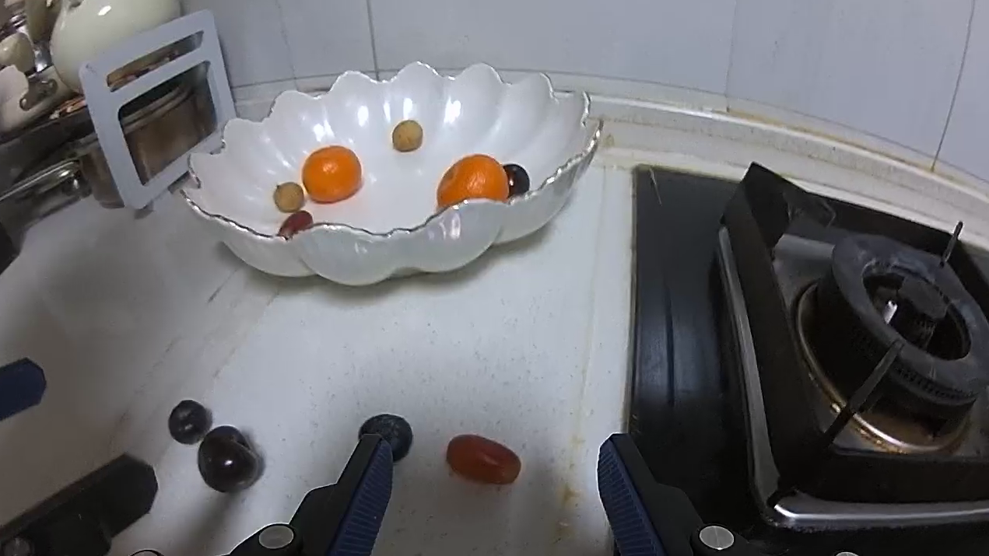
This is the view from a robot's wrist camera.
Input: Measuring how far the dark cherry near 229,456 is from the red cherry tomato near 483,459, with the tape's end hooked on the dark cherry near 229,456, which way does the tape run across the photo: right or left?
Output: Right.
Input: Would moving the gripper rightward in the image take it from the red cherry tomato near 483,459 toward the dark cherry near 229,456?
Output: No.
